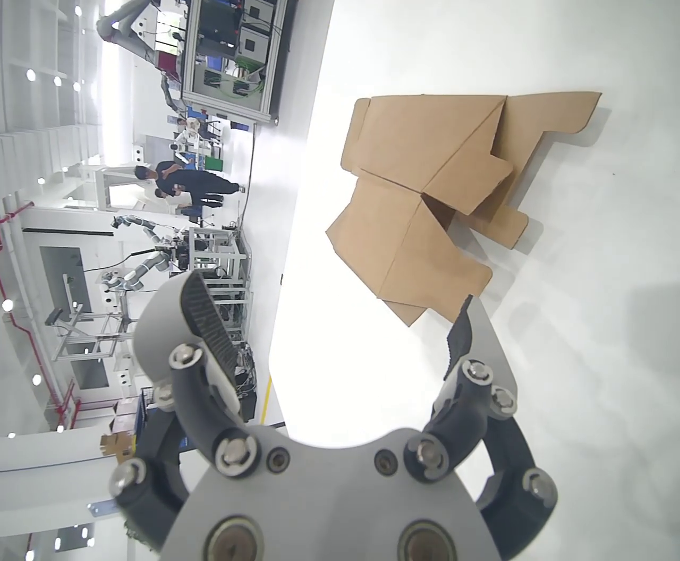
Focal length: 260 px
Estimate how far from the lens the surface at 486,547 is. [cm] 4.6cm
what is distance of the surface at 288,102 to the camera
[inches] 91.2in
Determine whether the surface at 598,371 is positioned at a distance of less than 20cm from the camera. yep
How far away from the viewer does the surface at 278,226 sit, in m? 2.645m
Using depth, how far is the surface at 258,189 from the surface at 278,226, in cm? 99.4cm
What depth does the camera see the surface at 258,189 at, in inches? 129.9in
